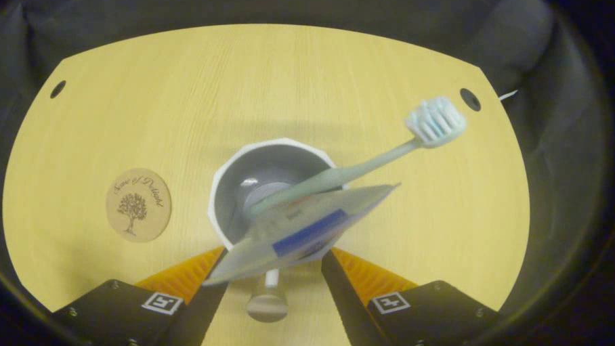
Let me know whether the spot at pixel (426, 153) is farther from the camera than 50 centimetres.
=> No
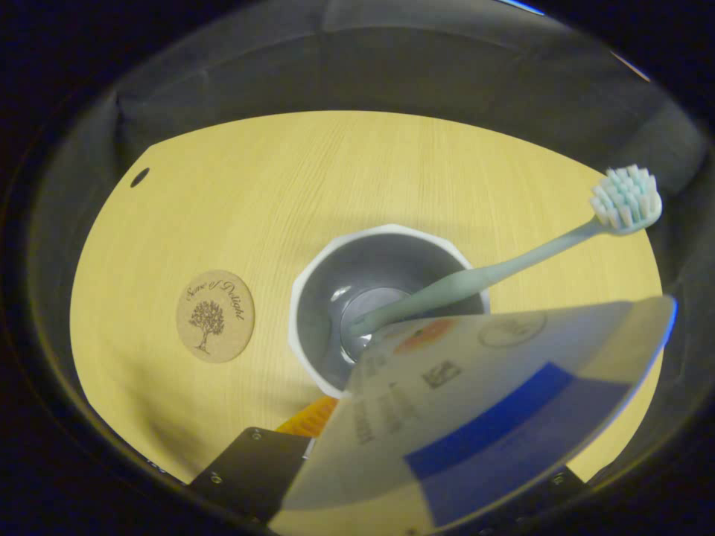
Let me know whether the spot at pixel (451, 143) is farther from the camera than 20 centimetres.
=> Yes
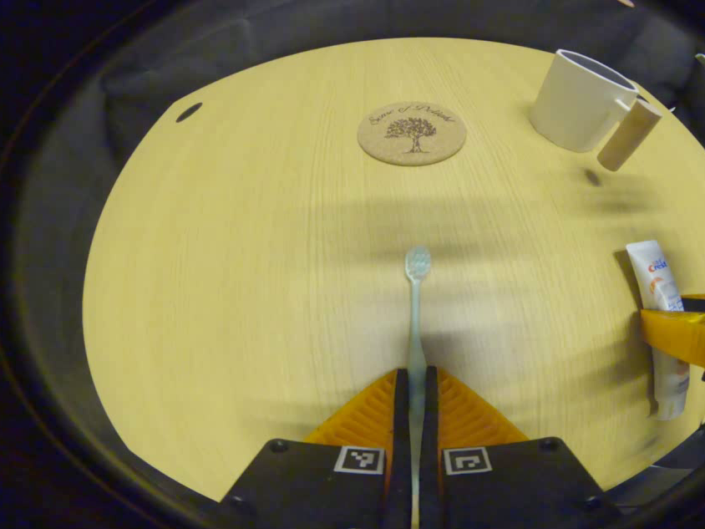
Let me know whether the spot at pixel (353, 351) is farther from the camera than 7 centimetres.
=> Yes
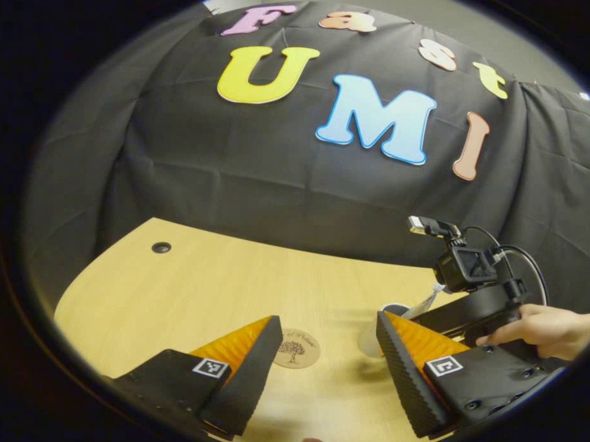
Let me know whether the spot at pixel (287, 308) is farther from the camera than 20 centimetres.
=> Yes
